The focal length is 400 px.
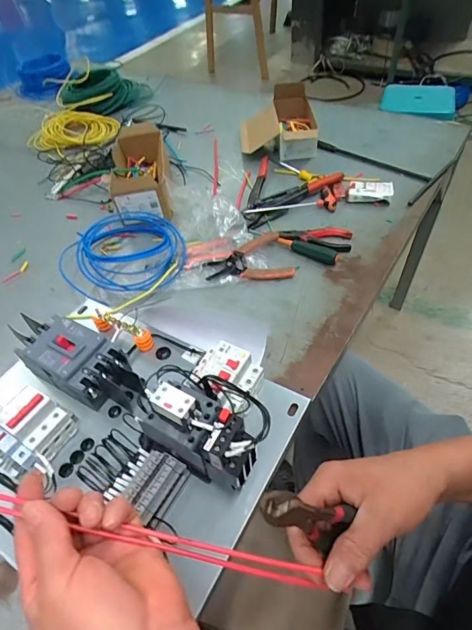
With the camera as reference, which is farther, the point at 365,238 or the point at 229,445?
the point at 365,238

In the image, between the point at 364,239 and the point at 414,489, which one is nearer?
the point at 414,489

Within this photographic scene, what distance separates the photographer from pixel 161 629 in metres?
0.230

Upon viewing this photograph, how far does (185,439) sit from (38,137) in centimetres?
102.1

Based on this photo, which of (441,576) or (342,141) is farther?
(342,141)

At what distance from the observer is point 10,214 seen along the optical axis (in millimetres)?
873

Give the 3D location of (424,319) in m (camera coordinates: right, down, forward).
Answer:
(0.657, 0.017, 1.390)

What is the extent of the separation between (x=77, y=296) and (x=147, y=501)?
0.393 meters

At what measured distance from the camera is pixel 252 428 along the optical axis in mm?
509

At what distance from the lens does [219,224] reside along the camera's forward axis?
27.20 inches

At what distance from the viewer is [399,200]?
786 mm

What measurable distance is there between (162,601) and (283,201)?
719 millimetres

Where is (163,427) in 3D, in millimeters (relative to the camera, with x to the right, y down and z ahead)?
(-73, 114, 404)

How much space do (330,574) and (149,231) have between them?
64.5 centimetres

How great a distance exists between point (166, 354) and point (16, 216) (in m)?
0.543

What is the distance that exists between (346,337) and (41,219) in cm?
67.6

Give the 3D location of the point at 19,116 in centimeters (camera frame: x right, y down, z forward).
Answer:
(-65.3, -59.8, 120.1)

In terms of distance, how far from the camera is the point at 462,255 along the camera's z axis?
57.84 inches

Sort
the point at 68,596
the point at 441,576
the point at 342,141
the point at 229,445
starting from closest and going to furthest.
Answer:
1. the point at 68,596
2. the point at 229,445
3. the point at 441,576
4. the point at 342,141

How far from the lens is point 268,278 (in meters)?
0.676

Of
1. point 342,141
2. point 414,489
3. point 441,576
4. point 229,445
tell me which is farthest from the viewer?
point 342,141

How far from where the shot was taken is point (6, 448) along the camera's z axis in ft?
1.464

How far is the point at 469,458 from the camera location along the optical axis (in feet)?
1.120
